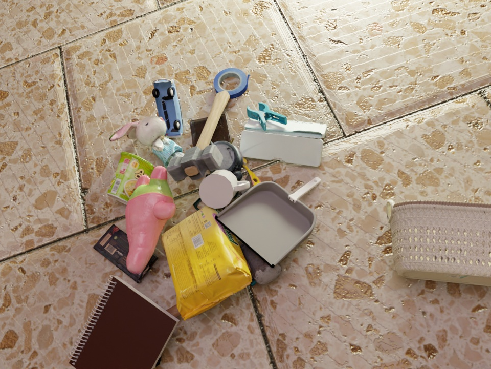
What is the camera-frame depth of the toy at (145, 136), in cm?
115.4
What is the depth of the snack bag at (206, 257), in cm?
97.5
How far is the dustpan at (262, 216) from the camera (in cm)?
101.7
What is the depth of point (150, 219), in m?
0.98
